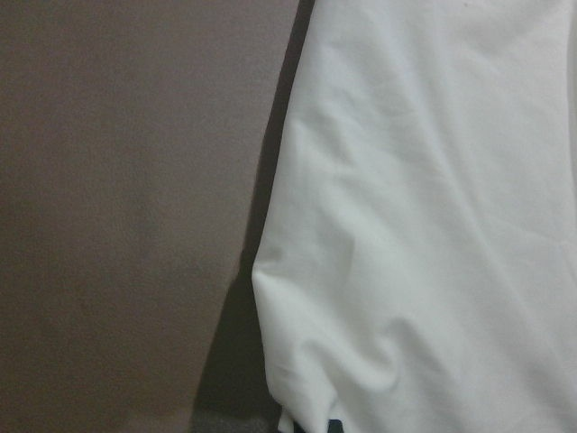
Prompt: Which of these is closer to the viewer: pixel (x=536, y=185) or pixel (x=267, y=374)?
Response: pixel (x=267, y=374)

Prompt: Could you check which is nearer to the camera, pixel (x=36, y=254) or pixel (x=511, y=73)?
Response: pixel (x=36, y=254)

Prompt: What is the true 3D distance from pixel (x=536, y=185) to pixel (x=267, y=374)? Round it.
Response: 21 cm

